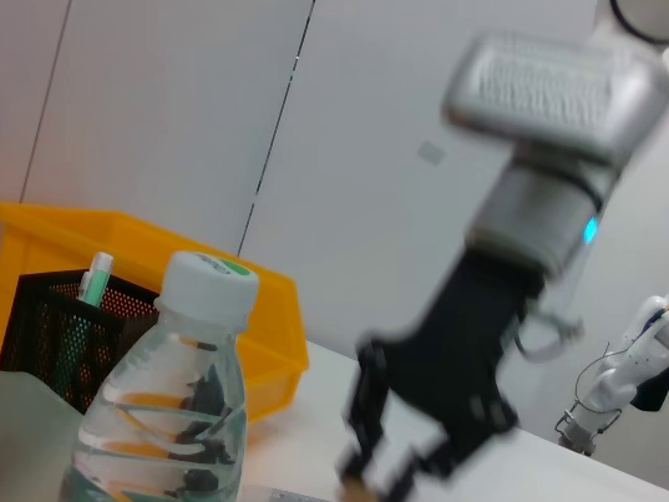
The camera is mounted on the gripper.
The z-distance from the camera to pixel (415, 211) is 35.2 inches.
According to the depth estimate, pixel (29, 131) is 22.4 inches from the camera.
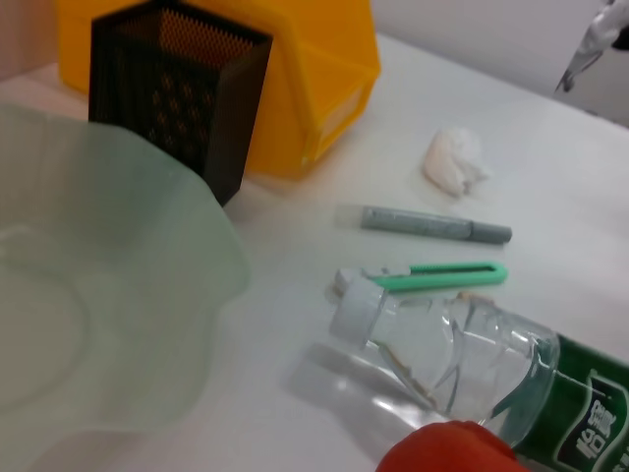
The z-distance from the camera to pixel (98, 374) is 10.4 inches.
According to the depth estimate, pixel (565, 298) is 15.8 inches from the camera.
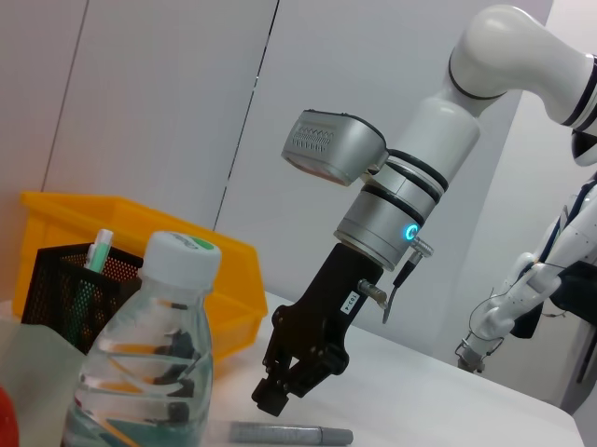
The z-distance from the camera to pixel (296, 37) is 35.0 inches.
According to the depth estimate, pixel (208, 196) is 35.3 inches from the camera.
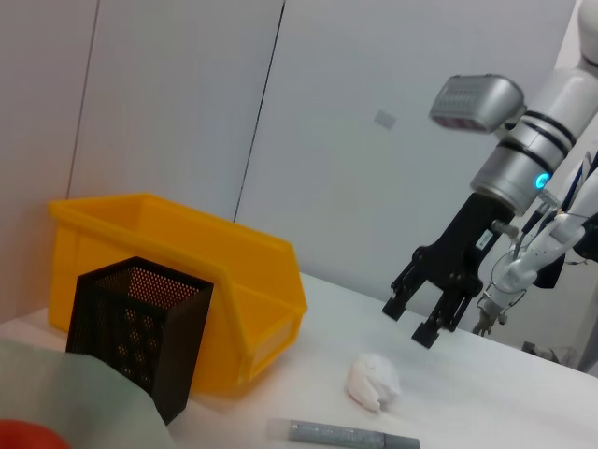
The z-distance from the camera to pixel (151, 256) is 18.6 inches.
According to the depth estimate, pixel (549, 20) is 29.7 inches from the camera.
